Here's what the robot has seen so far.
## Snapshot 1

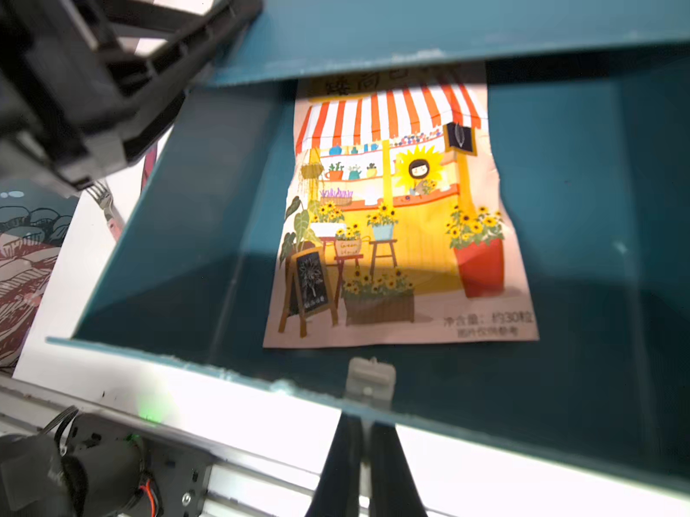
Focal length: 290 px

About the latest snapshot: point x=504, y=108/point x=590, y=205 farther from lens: Point x=504, y=108.
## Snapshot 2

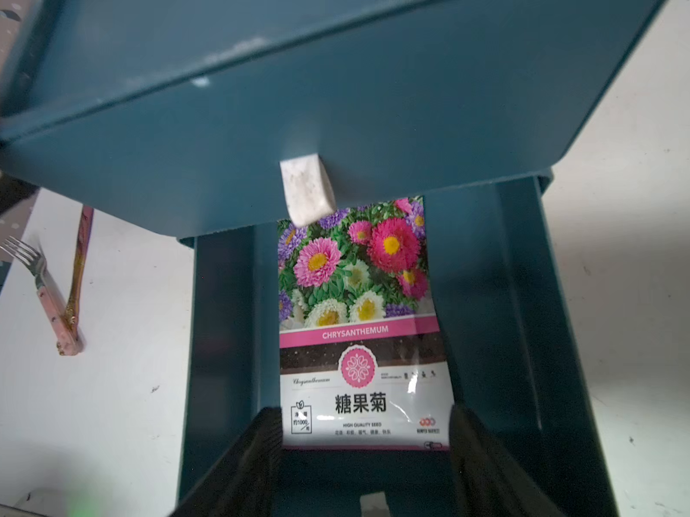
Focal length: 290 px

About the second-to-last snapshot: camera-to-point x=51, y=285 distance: 47.9 cm.
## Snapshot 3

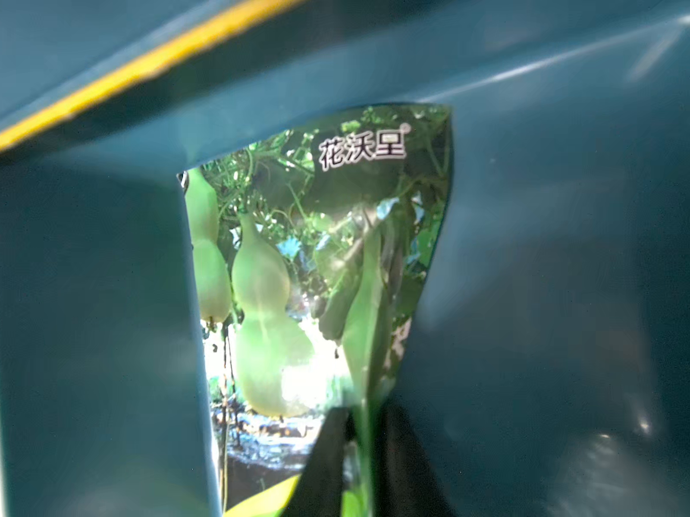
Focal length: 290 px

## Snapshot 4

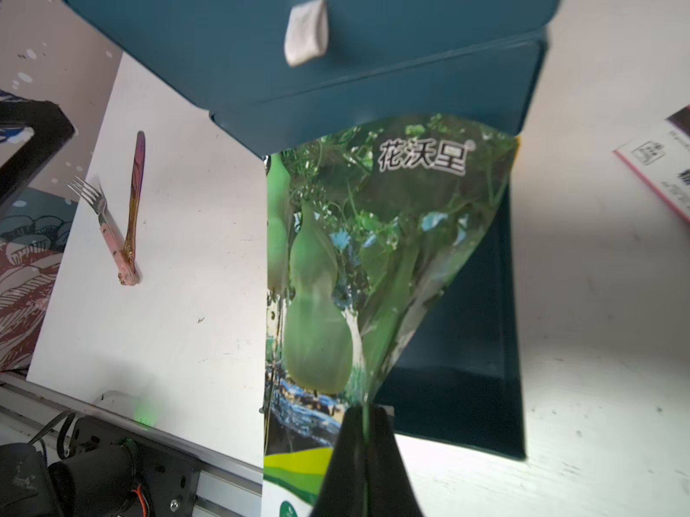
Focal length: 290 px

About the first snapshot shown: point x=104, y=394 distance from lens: 38.3 cm.
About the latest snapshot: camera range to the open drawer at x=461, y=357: 23.7 cm.
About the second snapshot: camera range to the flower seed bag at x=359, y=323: 17.8 cm.
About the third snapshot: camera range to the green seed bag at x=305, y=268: 9.6 cm.
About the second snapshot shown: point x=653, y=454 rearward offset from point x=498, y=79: 11.9 cm.
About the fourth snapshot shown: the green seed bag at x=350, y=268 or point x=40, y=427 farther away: Point x=40, y=427.
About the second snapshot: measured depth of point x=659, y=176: 22.9 cm.
